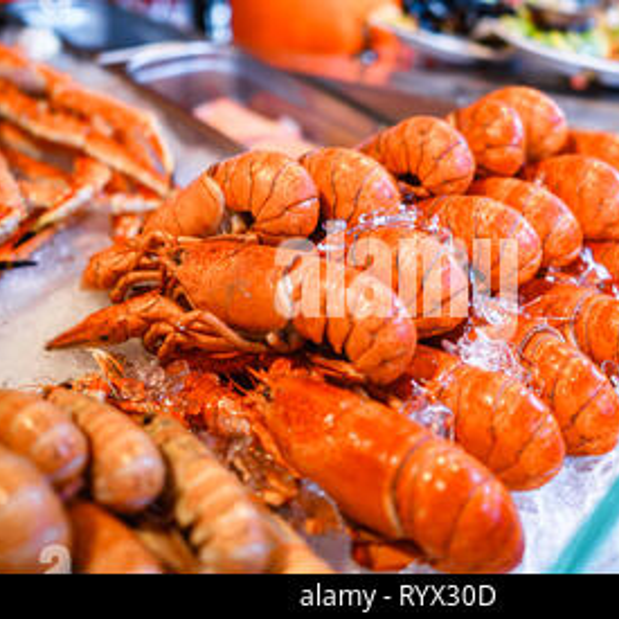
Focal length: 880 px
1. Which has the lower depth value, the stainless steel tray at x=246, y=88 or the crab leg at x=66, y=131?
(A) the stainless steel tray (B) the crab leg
(B)
